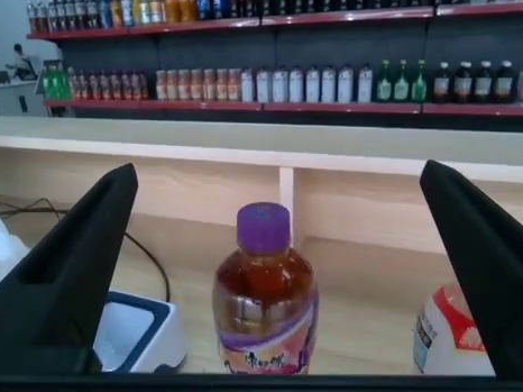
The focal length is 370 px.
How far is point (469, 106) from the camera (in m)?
1.45
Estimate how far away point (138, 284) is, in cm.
47.1
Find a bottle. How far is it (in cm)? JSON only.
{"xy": [441, 78], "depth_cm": 153.1}
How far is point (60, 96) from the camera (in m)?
2.11
